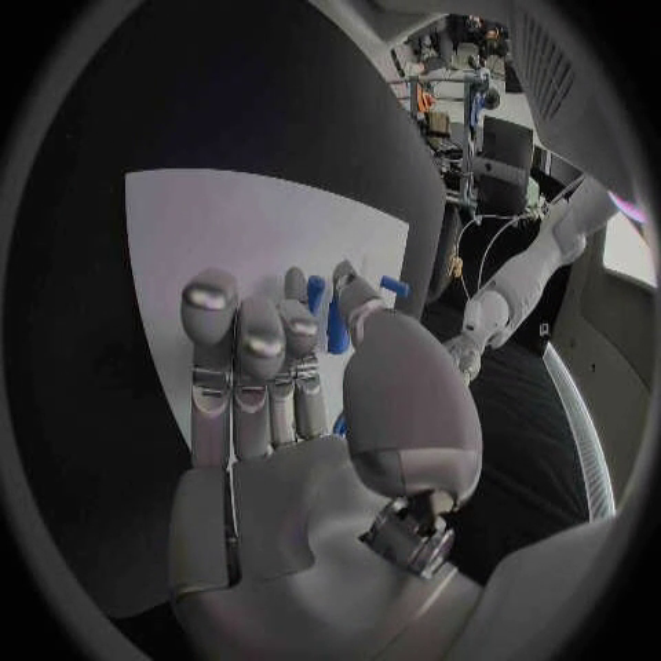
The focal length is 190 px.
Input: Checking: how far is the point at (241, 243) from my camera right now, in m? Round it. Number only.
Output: 0.11
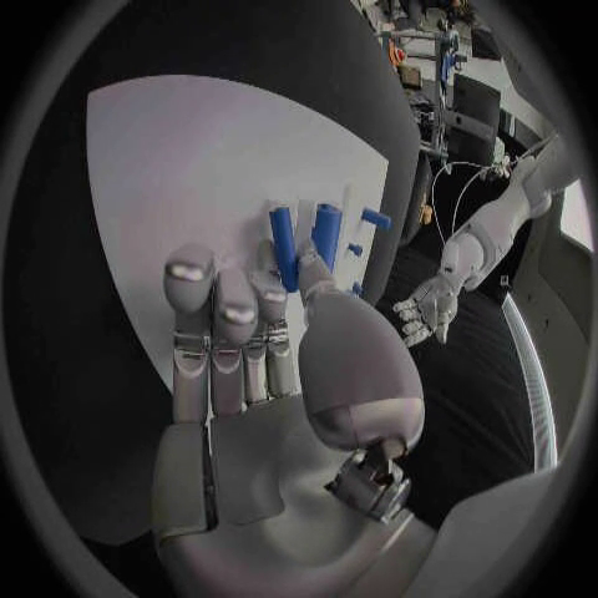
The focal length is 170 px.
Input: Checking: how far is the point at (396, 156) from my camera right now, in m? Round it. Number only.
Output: 0.28
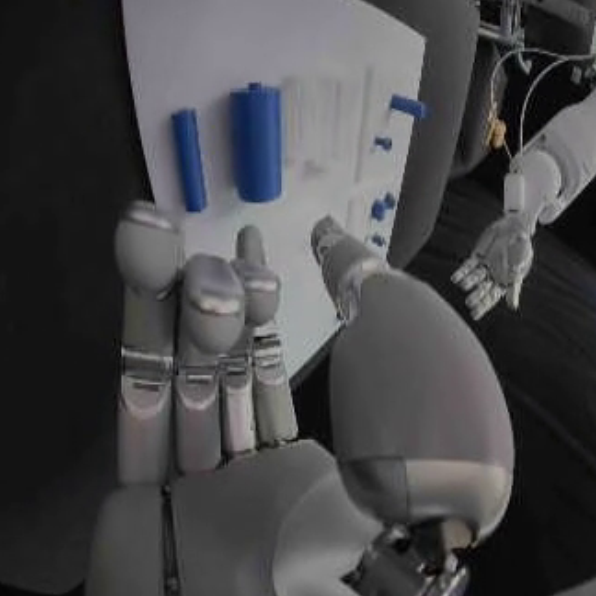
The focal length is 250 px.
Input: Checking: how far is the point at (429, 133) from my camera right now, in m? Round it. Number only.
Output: 0.41
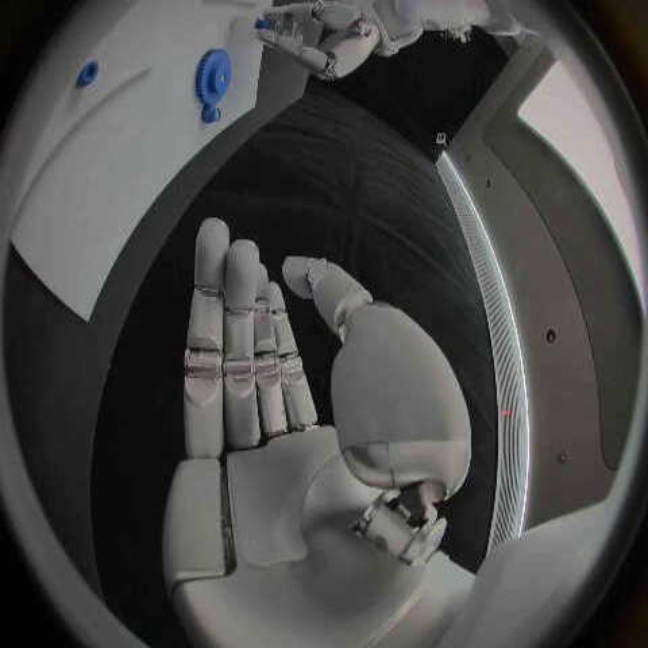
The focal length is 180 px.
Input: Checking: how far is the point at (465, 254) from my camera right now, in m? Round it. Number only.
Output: 1.44
